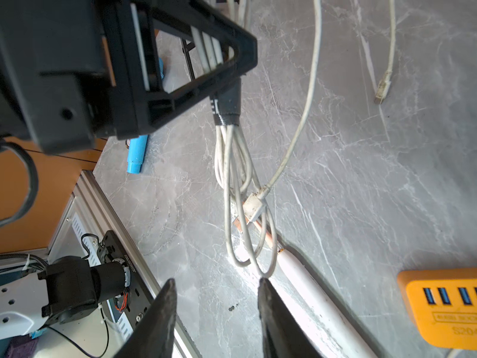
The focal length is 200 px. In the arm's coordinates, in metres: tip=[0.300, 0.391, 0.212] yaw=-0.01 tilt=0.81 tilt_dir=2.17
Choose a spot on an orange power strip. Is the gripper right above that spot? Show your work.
Orange power strip: at (437, 300)
Going straight down, the gripper lands at: (297, 241)
Error right in the image ≈ 0.117 m
Error up in the image ≈ -0.035 m
Image right, in the arm's axes = (cos(yaw), sin(yaw)) = (cos(-0.01), sin(-0.01)) = (1.000, -0.010)
Image up, in the arm's axes = (-sin(yaw), cos(yaw)) = (0.010, 1.000)
Move = error right · image right + error up · image up = 0.117 · (1.000, -0.010) + (-0.035) · (0.010, 1.000) = (0.117, -0.036) m
New position = tip + move = (0.300, 0.391) + (0.117, -0.036) = (0.417, 0.355) m
Length of the move = √(0.117² + (-0.036)²) = 0.122 m
Lined up (within 0.02 m)? 0.122 ≥ 0.02, so no
